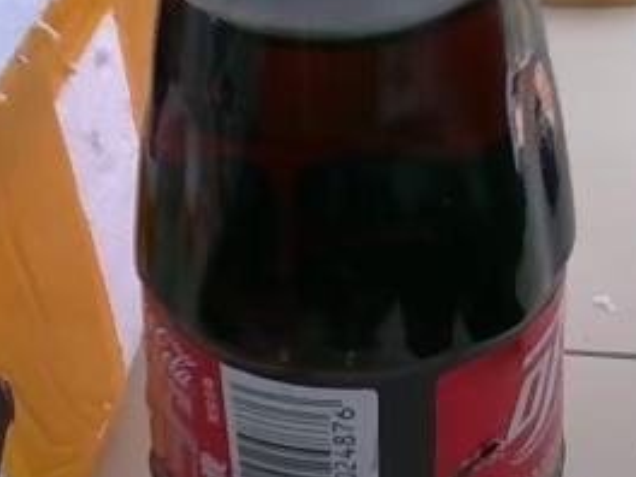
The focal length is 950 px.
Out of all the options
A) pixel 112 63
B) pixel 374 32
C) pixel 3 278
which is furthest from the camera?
pixel 112 63

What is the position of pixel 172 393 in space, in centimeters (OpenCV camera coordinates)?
(-1.8, 1.9, 11.4)

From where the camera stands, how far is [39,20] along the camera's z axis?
178mm

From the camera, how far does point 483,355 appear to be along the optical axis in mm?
106

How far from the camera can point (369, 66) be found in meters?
0.091

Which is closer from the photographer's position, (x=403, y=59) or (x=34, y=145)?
(x=403, y=59)

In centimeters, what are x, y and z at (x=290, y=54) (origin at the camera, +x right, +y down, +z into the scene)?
(-0.3, -1.7, 9.0)

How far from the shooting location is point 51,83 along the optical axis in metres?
0.177

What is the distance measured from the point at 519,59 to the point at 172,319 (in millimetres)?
46

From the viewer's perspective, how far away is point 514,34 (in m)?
0.098

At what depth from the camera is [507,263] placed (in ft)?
0.341

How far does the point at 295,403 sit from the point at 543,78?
43 millimetres

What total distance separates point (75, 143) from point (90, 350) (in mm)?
45

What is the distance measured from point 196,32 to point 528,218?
39mm

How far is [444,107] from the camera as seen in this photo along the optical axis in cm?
9.4

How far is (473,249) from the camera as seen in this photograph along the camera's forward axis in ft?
0.327

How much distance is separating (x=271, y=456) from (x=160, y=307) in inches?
0.85

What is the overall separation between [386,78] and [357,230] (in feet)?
0.048

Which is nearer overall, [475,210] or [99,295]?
[475,210]

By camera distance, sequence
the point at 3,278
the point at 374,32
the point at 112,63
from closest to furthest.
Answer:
1. the point at 374,32
2. the point at 3,278
3. the point at 112,63

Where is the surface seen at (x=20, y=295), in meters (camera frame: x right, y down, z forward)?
(-0.053, 0.010, 0.165)

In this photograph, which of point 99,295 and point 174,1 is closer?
point 174,1

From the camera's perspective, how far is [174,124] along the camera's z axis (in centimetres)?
10.1
